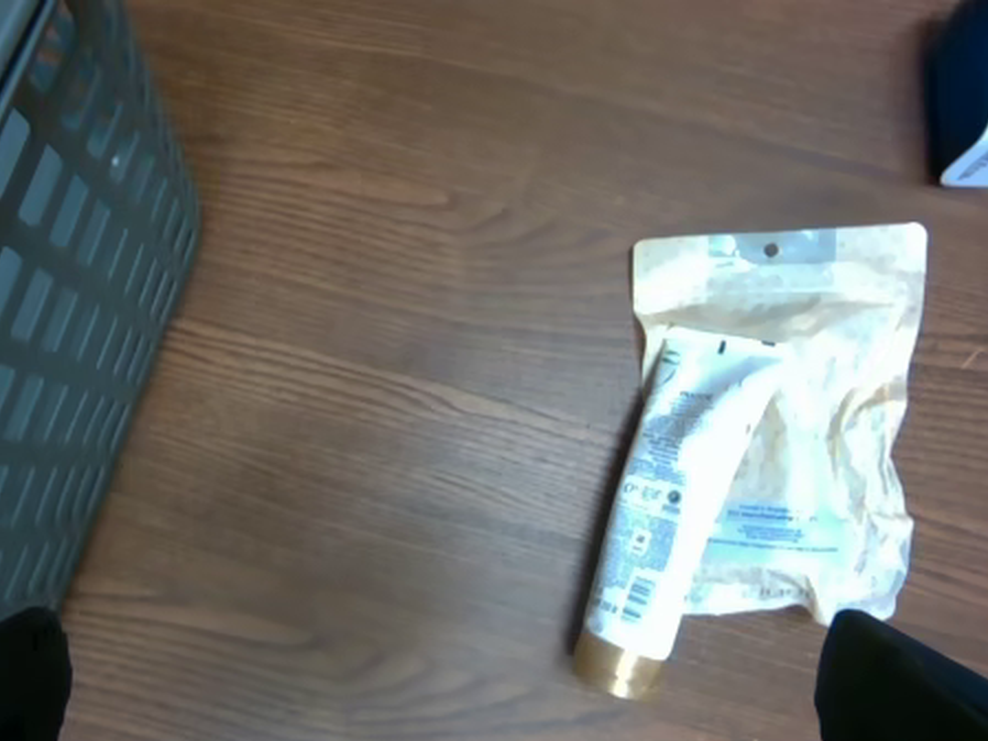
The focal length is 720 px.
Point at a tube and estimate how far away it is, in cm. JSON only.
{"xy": [718, 374], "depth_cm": 41.5}
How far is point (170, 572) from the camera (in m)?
0.426
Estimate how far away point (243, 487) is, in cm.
43.4
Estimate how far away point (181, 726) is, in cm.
41.5
